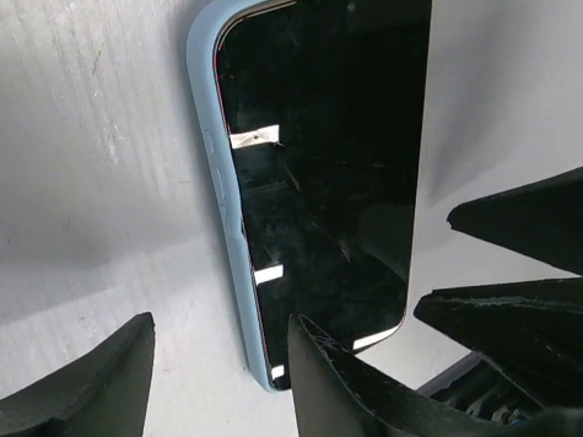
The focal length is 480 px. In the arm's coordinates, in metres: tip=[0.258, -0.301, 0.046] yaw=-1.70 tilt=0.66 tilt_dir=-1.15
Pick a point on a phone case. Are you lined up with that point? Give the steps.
Phone case: pixel (215, 16)
Going straight down, the gripper lands at: (170, 277)
Offset right in the image ≈ 0.013 m
Offset up in the image ≈ 0.082 m
Image right, in the arm's axes = (cos(yaw), sin(yaw)) = (cos(-1.70), sin(-1.70)) = (-0.129, -0.992)
Image up, in the arm's axes = (-sin(yaw), cos(yaw)) = (0.992, -0.129)
Move = offset right · image right + offset up · image up = 0.013 · (-0.129, -0.992) + 0.082 · (0.992, -0.129) = (0.080, -0.023) m
Target = tip + move = (0.258, -0.301) + (0.080, -0.023) = (0.338, -0.324) m
Distance to move = √(0.080² + (-0.023)²) = 0.083 m
Lined up (within 0.02 m)? 0.083 ≥ 0.02, so no
